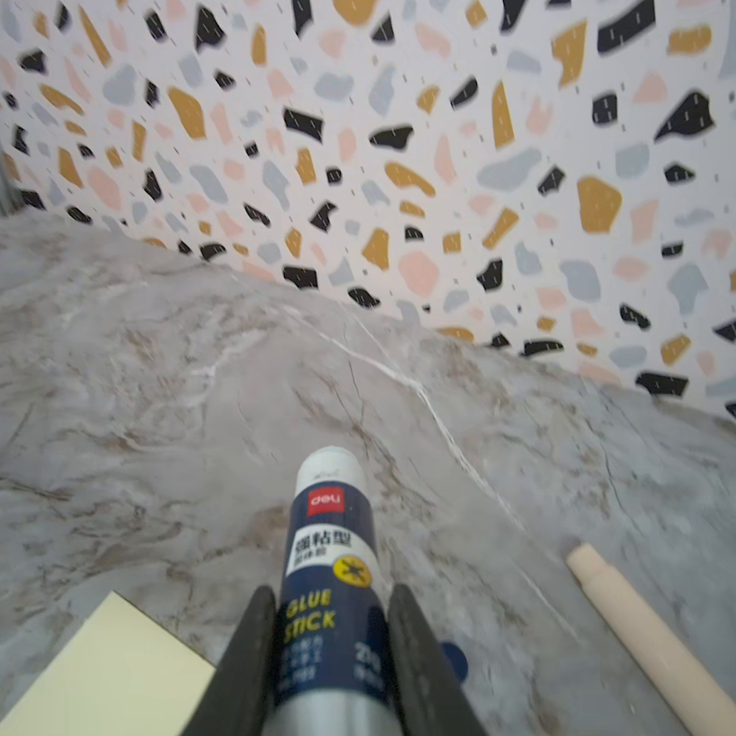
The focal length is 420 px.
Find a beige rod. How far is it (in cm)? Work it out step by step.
Location: (715, 722)
Edges: (643, 670), (678, 639)
Span in pixels = sqrt((678 - 643)^2 + (670 - 639)^2) = 47 px
Actual span: about 3.1 cm
Distance from the camera = focal length * actual span / span in pixels = 420 * 3.1 / 47 = 27.7 cm
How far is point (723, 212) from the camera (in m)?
0.414
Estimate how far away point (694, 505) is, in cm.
41.0
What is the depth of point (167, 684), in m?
0.273
